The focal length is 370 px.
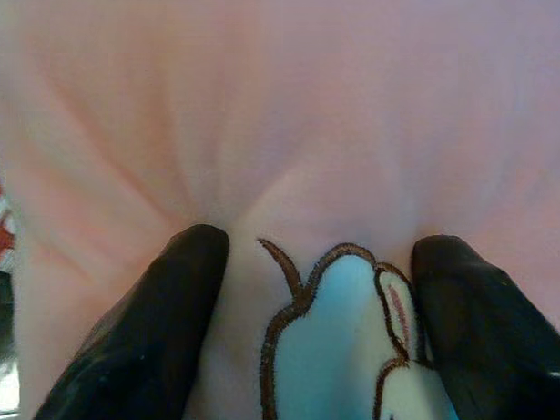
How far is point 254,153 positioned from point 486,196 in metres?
0.064

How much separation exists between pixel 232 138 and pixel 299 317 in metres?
0.044

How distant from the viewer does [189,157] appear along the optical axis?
9.3cm

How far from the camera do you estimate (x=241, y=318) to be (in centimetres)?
7.6

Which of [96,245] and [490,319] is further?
[96,245]

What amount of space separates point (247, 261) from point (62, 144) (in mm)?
59

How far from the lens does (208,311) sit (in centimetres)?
7.1

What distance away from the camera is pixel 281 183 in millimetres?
86

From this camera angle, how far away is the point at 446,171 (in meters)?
0.092

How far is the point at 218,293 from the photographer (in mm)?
79

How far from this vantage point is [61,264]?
0.101m

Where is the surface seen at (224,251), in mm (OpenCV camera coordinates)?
(-13, 10, 85)

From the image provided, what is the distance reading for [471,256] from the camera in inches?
3.08

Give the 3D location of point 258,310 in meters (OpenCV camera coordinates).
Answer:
(-0.005, 0.021, 0.076)

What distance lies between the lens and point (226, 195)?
0.301ft

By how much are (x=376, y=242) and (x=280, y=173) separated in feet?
0.093

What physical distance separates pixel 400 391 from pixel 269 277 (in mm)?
36

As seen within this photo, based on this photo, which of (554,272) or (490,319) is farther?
(554,272)

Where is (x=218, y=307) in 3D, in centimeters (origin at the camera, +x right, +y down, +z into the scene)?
(-1.3, 2.1, 7.9)

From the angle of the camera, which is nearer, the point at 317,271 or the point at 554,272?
the point at 317,271
